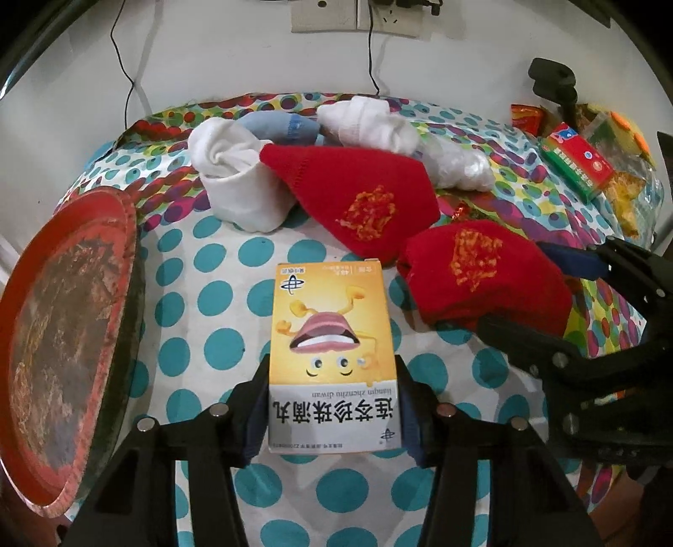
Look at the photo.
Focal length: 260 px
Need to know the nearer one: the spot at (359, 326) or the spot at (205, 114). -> spot at (359, 326)
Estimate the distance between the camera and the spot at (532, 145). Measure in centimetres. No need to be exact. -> 23
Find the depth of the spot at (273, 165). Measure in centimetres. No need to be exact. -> 13
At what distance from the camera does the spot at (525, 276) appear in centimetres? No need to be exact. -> 10
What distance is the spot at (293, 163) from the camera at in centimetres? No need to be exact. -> 12
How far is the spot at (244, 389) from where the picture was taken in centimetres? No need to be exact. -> 9
